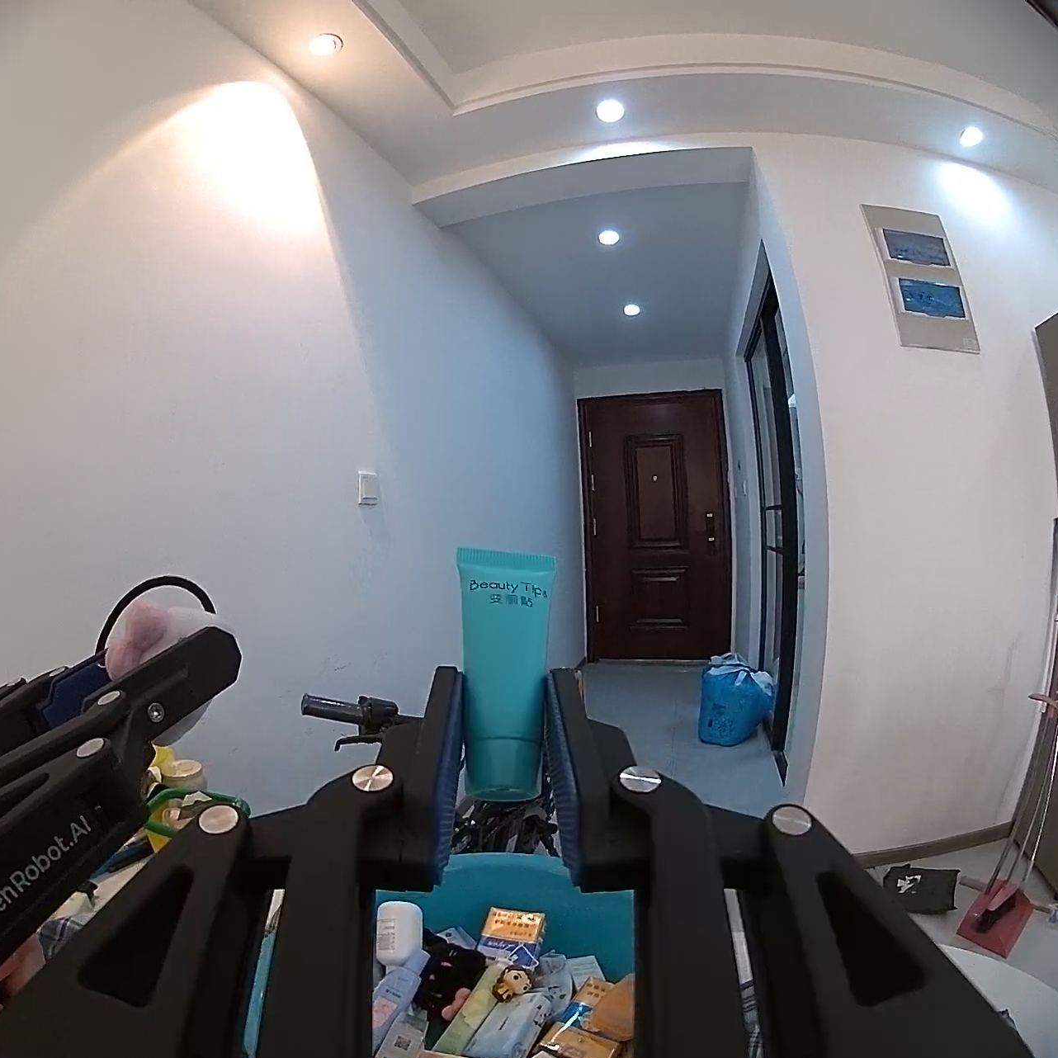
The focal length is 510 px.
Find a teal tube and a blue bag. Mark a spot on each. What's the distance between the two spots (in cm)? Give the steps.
Teal tube: pixel (506, 586), depth ~ 13.2 cm
Blue bag: pixel (735, 691), depth ~ 229.2 cm
Gap in the image plane ~ 138.8 cm
Depth gap = 229.2 - 13.2 = 216.0 cm
Distance = sqrt(gap in the image plane**2 + depth gap**2) = sqrt(138.8**2 + 216.0**2) = 256.8 cm
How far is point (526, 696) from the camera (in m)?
0.114
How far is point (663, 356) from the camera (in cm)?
363.3
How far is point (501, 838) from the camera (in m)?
1.158
